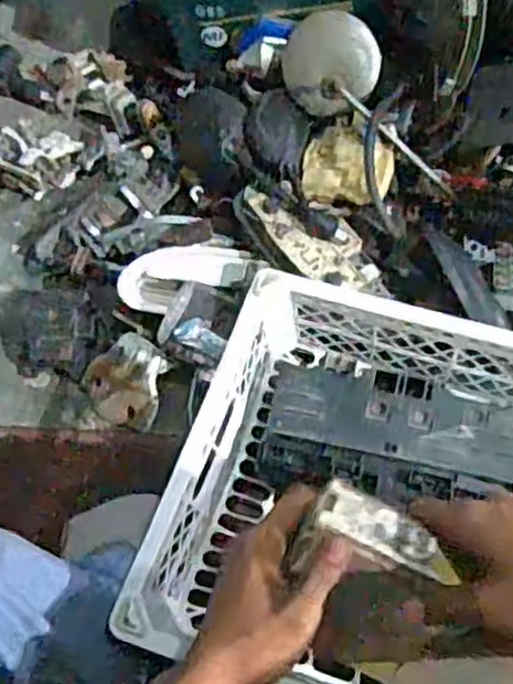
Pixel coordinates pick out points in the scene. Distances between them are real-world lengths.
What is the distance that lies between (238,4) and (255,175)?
0.18 m

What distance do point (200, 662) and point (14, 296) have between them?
546 mm

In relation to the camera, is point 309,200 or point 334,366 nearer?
point 334,366

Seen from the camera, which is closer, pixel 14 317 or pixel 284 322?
pixel 284 322

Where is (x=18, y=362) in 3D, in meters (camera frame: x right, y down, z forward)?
(-0.258, 0.023, 0.826)

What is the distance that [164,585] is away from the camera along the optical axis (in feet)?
2.01

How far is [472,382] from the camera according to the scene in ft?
2.17

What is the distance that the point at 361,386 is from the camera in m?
0.63

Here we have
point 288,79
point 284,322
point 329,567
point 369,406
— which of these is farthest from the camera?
point 288,79

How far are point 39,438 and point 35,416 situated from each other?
0.03 meters

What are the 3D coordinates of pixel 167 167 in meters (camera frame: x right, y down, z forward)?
(-0.100, -0.197, 0.849)

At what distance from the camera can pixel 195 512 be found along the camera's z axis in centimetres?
61.4

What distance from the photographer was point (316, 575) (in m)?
0.42

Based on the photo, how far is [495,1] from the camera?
686 millimetres

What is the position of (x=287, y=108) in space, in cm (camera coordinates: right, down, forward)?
(3.3, -24.2, 77.3)

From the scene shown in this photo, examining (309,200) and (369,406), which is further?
(309,200)

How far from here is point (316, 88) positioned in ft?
2.50

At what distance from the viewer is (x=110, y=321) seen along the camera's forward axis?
2.562 ft

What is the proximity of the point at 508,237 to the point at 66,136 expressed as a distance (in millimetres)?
518

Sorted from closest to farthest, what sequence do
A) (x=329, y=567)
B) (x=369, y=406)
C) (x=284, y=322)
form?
(x=329, y=567)
(x=369, y=406)
(x=284, y=322)

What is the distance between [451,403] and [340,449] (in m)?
0.10

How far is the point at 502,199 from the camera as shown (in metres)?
0.71

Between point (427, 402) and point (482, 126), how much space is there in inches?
11.06
